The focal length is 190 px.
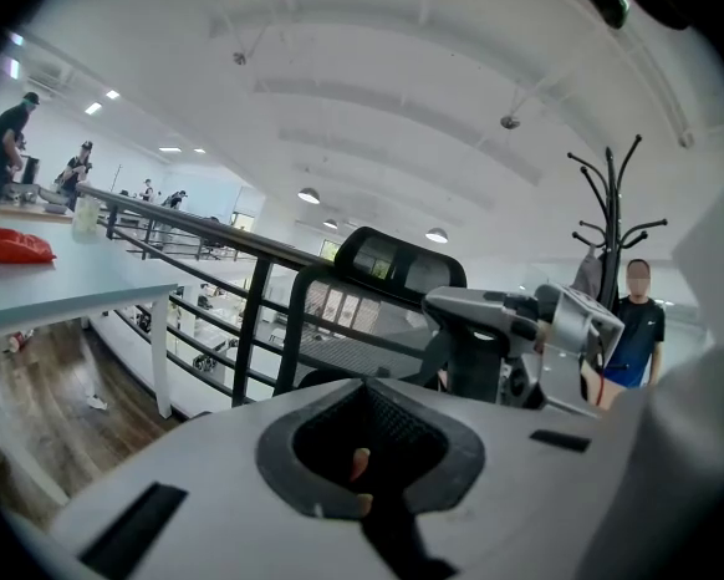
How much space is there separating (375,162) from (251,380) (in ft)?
14.425

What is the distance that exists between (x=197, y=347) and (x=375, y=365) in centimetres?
87.6

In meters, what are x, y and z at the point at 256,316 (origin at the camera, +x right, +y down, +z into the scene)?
(-0.436, 0.113, 0.715)

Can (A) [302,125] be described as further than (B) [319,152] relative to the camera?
No

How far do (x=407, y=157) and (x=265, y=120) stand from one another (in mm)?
2887

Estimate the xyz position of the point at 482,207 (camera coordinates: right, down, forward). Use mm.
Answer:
(2792, -1910, 3703)

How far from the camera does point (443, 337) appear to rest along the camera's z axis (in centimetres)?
17.5

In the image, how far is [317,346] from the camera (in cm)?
52.1

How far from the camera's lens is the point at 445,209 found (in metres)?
4.287

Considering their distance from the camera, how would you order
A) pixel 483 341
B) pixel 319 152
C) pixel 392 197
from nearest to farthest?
pixel 483 341 < pixel 319 152 < pixel 392 197

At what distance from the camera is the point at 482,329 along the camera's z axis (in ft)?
0.495

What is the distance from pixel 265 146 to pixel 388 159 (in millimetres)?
2762

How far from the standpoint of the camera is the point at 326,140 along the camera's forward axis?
10.441 feet

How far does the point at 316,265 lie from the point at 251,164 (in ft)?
17.223

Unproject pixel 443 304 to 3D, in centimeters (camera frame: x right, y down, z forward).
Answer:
(7.7, 1.4, 17.0)

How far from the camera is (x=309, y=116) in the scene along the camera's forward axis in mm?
2587

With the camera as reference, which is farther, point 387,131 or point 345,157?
point 345,157

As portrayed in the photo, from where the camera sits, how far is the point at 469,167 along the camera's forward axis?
292.4 cm

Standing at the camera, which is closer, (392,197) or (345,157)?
(345,157)

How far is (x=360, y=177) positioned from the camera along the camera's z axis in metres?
4.174

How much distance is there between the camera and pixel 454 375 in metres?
0.165

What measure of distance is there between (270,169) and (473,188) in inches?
192.92

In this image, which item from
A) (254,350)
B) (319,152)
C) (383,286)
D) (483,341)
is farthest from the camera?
(319,152)
